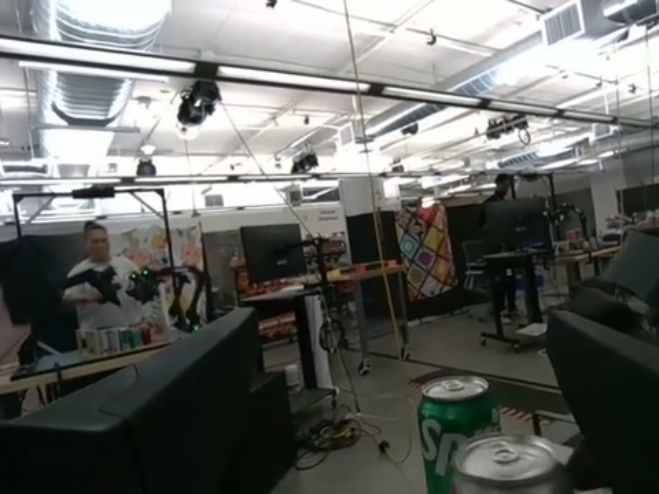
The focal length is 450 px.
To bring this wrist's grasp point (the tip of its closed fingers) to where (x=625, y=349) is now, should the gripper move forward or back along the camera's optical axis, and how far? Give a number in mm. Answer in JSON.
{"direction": "back", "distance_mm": 31}

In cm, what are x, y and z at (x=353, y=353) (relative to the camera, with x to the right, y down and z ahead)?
(24.8, 106.7, 444.9)

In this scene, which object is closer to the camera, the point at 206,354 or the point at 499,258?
the point at 206,354

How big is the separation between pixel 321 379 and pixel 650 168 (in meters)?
4.368

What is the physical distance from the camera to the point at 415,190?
571.8 centimetres

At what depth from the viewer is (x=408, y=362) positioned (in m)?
4.198

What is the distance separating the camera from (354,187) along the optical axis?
5.551 meters

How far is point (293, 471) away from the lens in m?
2.528

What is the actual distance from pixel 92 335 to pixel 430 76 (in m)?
3.701

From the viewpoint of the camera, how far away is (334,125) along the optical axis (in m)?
5.623

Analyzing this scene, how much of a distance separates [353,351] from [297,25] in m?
2.988

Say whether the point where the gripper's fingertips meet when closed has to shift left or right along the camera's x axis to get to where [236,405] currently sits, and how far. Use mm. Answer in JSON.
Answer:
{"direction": "left", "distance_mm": 38}

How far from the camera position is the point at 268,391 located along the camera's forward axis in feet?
8.151

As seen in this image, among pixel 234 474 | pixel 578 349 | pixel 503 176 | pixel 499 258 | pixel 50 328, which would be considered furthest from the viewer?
pixel 503 176

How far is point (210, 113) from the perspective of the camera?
14.438 ft

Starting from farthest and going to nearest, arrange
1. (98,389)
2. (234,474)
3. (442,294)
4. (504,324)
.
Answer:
(442,294) → (504,324) → (234,474) → (98,389)

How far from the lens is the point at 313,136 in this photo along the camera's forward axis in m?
5.630

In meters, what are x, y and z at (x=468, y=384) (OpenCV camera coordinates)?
(0.114, 0.112, 0.353)

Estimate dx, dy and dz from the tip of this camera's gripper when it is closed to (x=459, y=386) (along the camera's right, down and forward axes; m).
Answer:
(0.088, 0.094, 0.248)

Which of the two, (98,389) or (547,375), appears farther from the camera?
(547,375)

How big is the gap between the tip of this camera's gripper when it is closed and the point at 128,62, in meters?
2.826

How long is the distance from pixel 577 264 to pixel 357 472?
339.5 centimetres

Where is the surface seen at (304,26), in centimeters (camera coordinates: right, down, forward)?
(-19.0, -170.3, 346.2)

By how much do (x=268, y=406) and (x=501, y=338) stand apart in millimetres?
2672

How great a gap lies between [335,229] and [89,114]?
9.320ft

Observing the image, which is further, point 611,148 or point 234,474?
point 611,148

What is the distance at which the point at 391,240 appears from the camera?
225.32 inches
